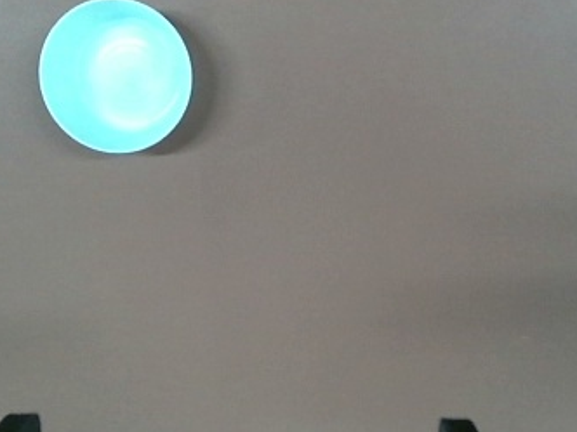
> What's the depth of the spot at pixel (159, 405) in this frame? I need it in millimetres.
623 mm
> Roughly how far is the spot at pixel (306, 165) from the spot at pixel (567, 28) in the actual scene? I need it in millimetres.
240 mm
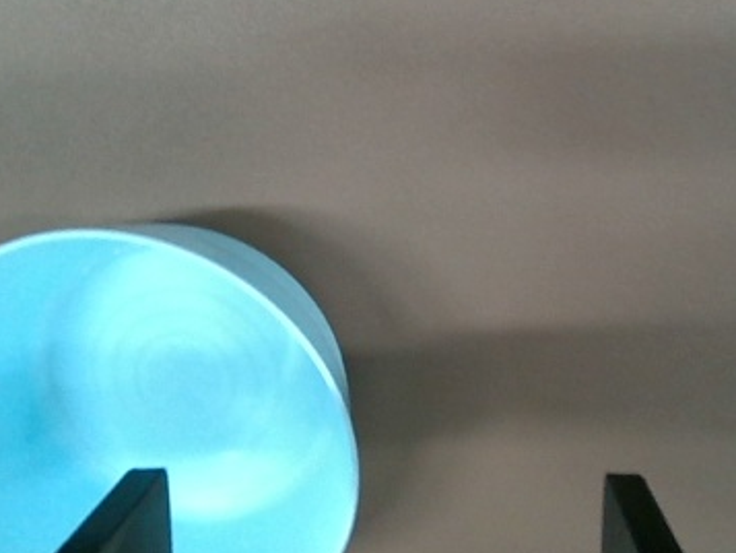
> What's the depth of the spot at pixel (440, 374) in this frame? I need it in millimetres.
233 mm
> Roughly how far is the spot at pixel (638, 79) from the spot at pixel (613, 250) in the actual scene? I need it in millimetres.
47 mm
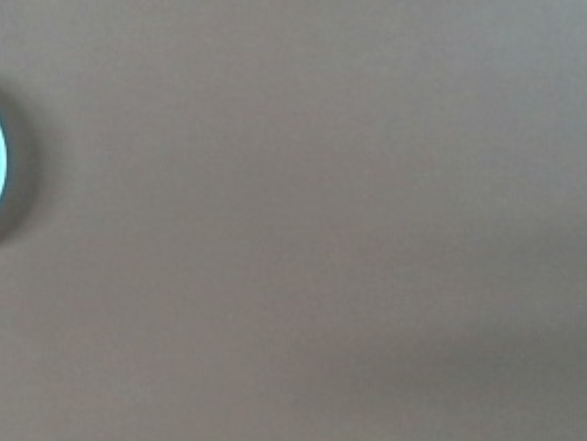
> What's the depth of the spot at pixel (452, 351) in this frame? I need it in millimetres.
582 mm
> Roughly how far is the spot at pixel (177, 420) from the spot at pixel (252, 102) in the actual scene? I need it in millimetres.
222 mm
